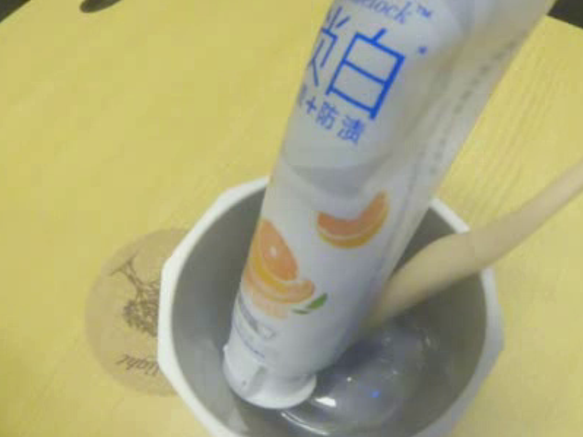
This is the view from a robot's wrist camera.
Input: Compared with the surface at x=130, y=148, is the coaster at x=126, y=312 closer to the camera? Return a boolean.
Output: true
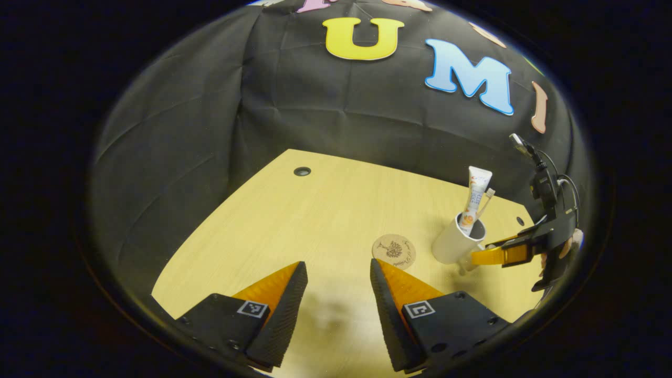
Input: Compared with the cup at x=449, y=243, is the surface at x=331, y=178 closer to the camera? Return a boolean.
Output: false
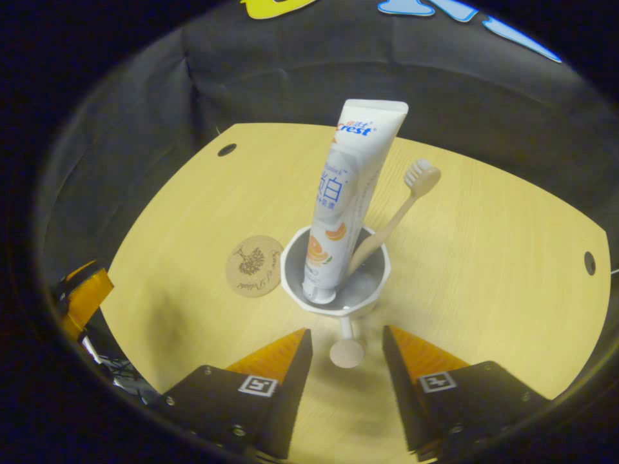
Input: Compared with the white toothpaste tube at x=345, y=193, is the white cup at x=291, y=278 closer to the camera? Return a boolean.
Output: false
